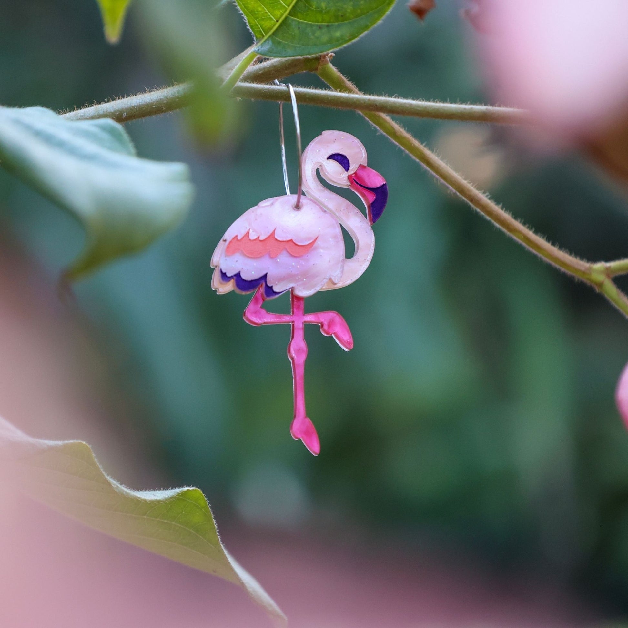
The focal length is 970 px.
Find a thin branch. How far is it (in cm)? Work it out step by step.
Location: (304, 95)
Endpoints: (65, 114), (523, 111)
Size in pixels = √((523 − 65)² + (114 − 111)²) = 458 px
Actual size ≈ 7.1 cm
Distance from the camera = focal length × actual size ÷ size in pixels = 970 × 7.1 ÷ 458 = 15.0 cm
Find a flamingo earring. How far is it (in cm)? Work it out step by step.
Location: (304, 247)
Endpoints: (291, 433), (329, 132)
Size in pixels = √((329 − 291)² + (433 − 132)²) = 303 px
Actual size ≈ 5.3 cm
Distance from the camera = focal length × actual size ÷ size in pixels = 970 × 5.3 ÷ 303 = 17.0 cm
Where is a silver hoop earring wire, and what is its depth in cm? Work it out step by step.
Location: (298, 143)
Endpoints: (287, 84), (296, 208)
Size in pixels = √((296 − 287)² + (208 − 84)²) = 124 px
Actual size ≈ 2.1 cm
Distance from the camera = focal length × actual size ÷ size in pixels = 970 × 2.1 ÷ 124 = 16.4 cm
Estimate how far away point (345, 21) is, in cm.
14.7
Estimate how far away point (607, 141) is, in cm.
14.6
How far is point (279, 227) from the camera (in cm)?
16.7
